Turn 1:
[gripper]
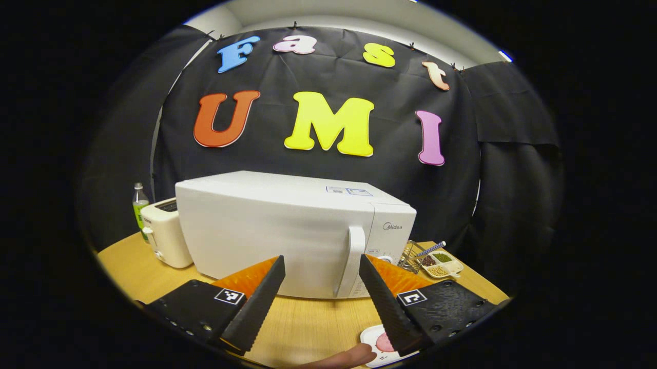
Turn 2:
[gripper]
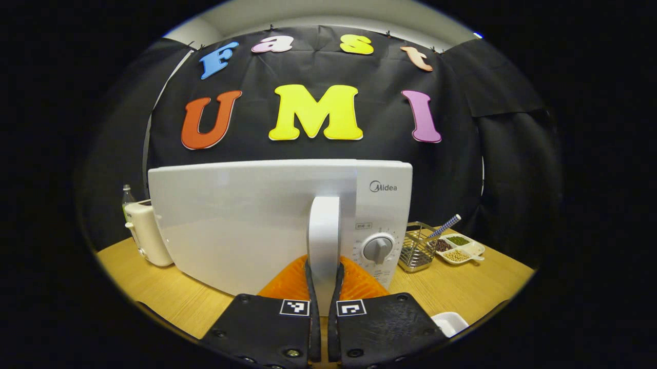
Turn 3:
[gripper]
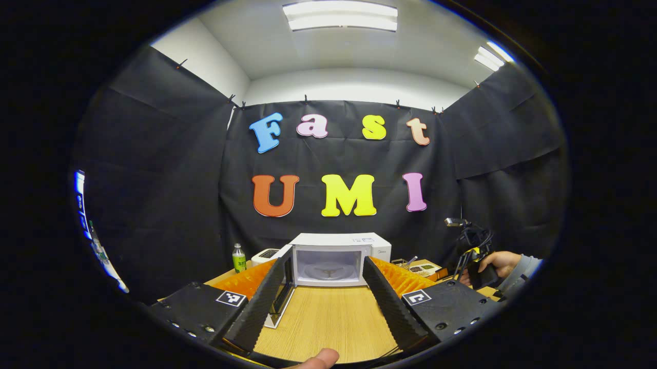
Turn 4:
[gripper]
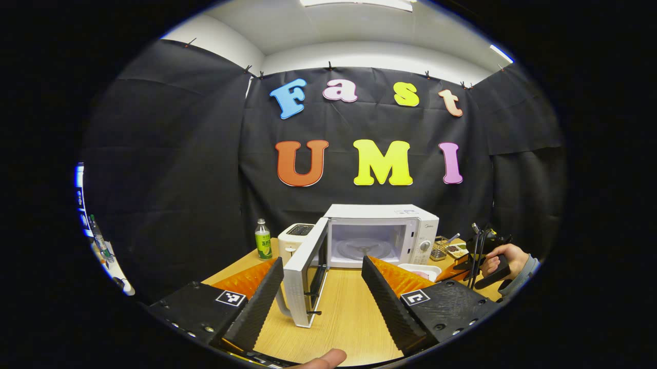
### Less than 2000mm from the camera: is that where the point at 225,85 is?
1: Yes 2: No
1

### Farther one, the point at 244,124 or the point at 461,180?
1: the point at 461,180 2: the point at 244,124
2

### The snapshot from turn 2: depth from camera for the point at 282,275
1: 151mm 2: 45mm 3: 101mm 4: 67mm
3

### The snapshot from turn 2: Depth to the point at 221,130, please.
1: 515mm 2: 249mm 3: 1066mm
1

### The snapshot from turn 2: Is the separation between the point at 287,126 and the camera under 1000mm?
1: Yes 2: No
1

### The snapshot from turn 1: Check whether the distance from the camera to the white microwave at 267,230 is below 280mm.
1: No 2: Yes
2

